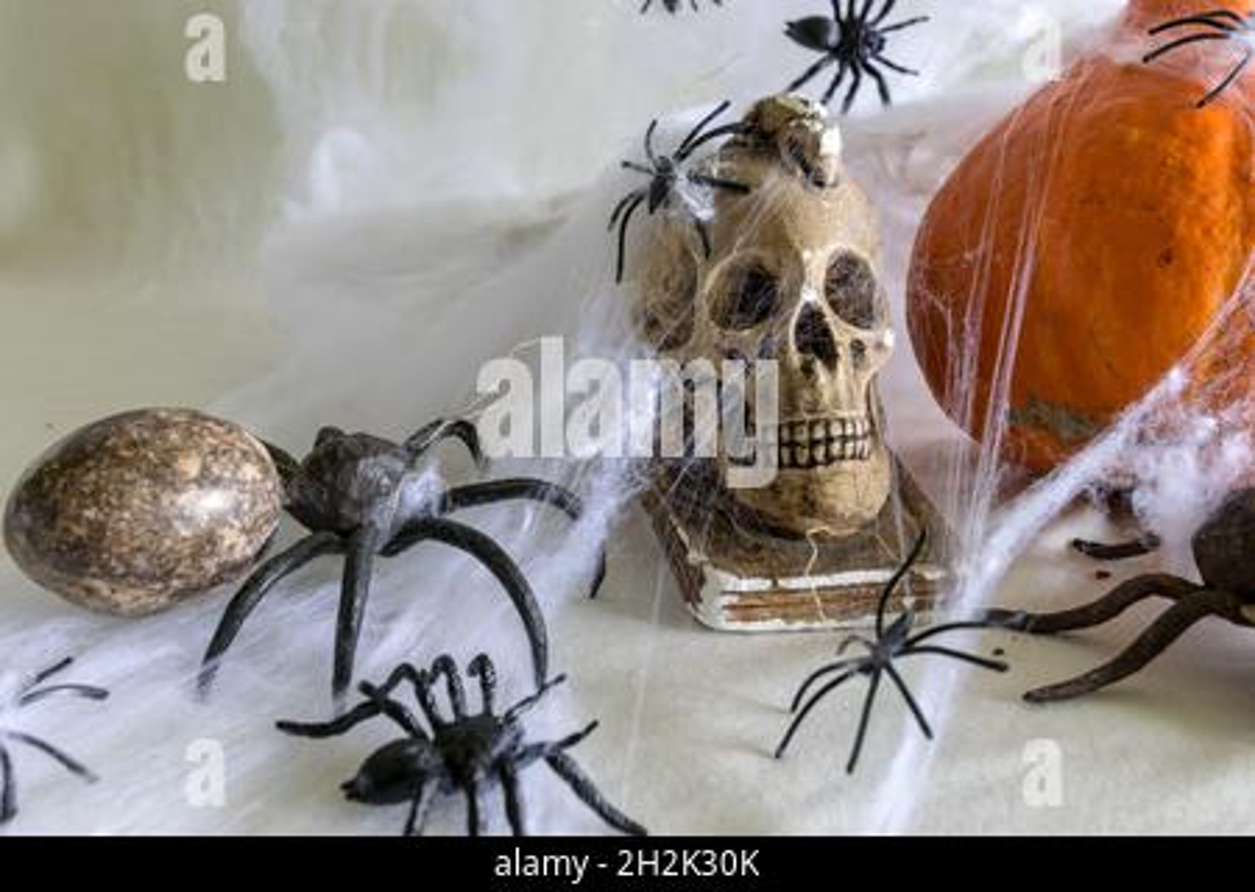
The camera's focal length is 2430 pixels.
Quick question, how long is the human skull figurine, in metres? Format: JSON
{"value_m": 0.092}
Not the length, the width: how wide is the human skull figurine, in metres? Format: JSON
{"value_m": 0.053}
